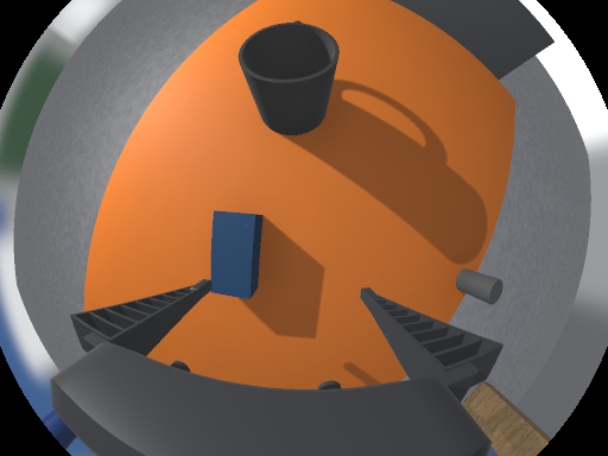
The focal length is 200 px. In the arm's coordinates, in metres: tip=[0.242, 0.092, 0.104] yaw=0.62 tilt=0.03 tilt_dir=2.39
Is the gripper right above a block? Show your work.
Block: pixel (235, 253)
Where the gripper would land: (289, 269)
Gap right in the image: about -0.044 m
Gap up in the image: about 0.019 m
Image right, in the arm's axes = (cos(yaw), sin(yaw)) = (cos(0.62), sin(0.62)) = (0.814, 0.581)
Image up, in the arm's axes = (-sin(yaw), cos(yaw)) = (-0.581, 0.814)
Move = gap right * image right + gap up * image up = -0.044 * (0.814, 0.581) + 0.019 * (-0.581, 0.814) = (-0.047, -0.010) m
Target = tip + move = (0.242, 0.092) + (-0.047, -0.010) = (0.195, 0.082) m
Length of the move = sqrt((-0.047)^2 + (-0.010)^2) = 0.048 m
Lined up (within 0.02 m)? 0.048 >= 0.02, so no
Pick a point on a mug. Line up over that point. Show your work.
Mug: pixel (289, 62)
Where the gripper would land: (289, 269)
Gap right in the image: about -0.009 m
Gap up in the image: about 0.203 m
Image right, in the arm's axes = (cos(yaw), sin(yaw)) = (cos(0.62), sin(0.62)) = (0.814, 0.581)
Image up, in the arm's axes = (-sin(yaw), cos(yaw)) = (-0.581, 0.814)
Move = gap right * image right + gap up * image up = -0.009 * (0.814, 0.581) + 0.203 * (-0.581, 0.814) = (-0.125, 0.160) m
Target = tip + move = (0.242, 0.092) + (-0.125, 0.160) = (0.117, 0.252) m
Length of the move = sqrt((-0.125)^2 + 0.160^2) = 0.203 m
Lined up before the move (within 0.02 m)? 0.203 >= 0.02, so no
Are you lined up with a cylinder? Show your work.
Cylinder: pixel (480, 285)
Where the gripper would land: (289, 269)
Gap right in the image: about 0.205 m
Gap up in the image: about -0.011 m
Image right, in the arm's axes = (cos(yaw), sin(yaw)) = (cos(0.62), sin(0.62)) = (0.814, 0.581)
Image up, in the arm's axes = (-sin(yaw), cos(yaw)) = (-0.581, 0.814)
Move = gap right * image right + gap up * image up = 0.205 * (0.814, 0.581) + (-0.011) * (-0.581, 0.814) = (0.173, 0.110) m
Target = tip + move = (0.242, 0.092) + (0.173, 0.110) = (0.415, 0.202) m
Length of the move = sqrt(0.173^2 + 0.110^2) = 0.205 m
Lined up (within 0.02 m)? 0.205 >= 0.02, so no
